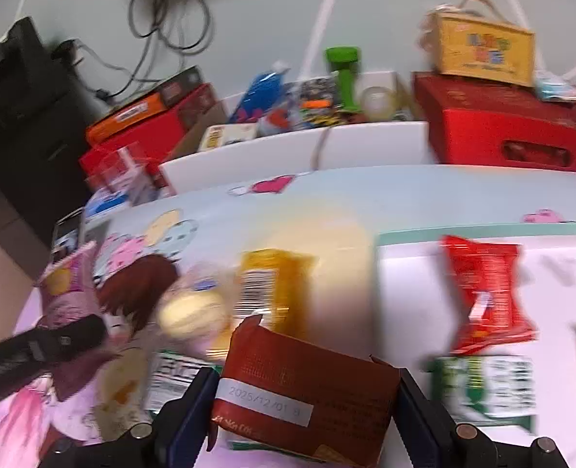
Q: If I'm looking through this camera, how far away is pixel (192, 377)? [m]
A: 0.183 m.
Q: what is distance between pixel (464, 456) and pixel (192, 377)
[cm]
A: 17.9 cm.
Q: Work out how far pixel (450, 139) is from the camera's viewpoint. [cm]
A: 37.0 cm.
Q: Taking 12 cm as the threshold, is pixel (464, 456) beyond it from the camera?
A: No.
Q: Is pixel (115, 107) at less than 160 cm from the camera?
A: Yes.
